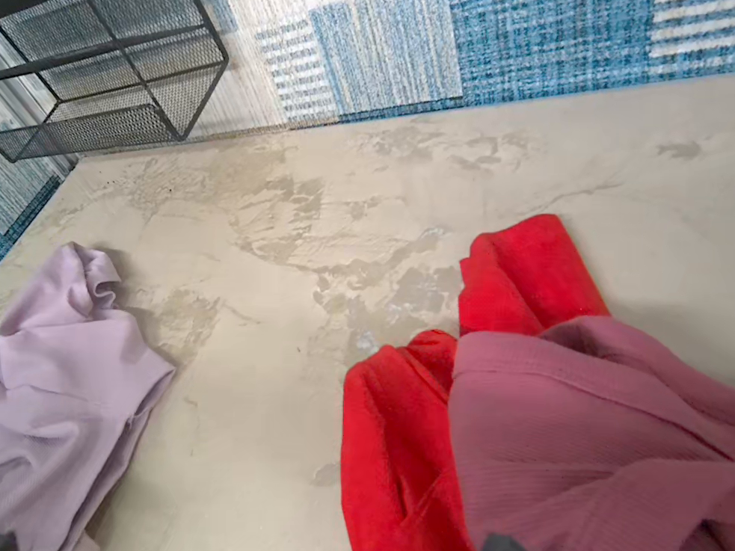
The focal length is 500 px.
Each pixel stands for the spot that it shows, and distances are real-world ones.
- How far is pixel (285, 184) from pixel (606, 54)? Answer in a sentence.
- Going straight from pixel (285, 184) to pixel (606, 54) covers 28.7cm.
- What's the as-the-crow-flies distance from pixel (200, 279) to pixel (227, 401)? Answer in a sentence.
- The estimated distance from pixel (227, 401) to pixel (200, 279) is 13.7cm.
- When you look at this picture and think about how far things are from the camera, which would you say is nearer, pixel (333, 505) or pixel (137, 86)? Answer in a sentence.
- Checking pixel (333, 505) against pixel (137, 86), the one with less depth is pixel (333, 505).
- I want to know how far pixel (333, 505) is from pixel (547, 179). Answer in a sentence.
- Pixel (333, 505) and pixel (547, 179) are 27.0cm apart.
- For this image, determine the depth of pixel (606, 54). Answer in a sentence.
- In this image, the depth of pixel (606, 54) is roughly 47.3cm.
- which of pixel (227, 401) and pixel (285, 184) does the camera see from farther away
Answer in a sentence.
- Of pixel (227, 401) and pixel (285, 184), the one sitting further away is pixel (285, 184).
